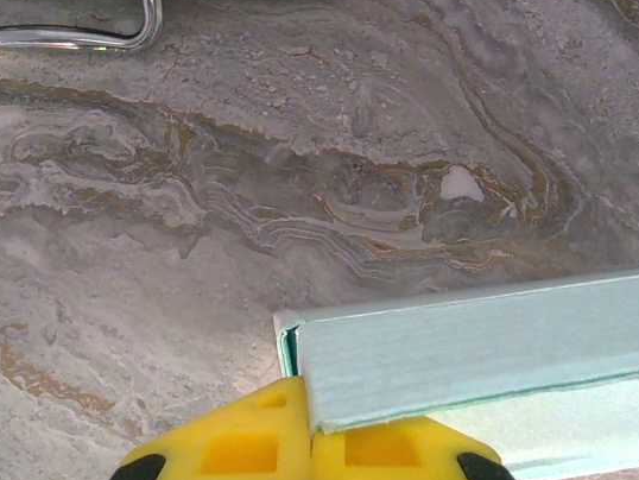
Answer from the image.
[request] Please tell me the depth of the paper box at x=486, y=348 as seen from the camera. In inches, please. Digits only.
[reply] 3.6
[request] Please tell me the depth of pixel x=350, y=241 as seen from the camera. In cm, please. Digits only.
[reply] 21.6
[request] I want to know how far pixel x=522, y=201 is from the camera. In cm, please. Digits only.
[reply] 23.2
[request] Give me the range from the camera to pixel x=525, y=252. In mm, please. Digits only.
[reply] 227
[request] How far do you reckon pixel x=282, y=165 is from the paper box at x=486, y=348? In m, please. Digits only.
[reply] 0.147
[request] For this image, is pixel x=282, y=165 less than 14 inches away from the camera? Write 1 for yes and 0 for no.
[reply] 1
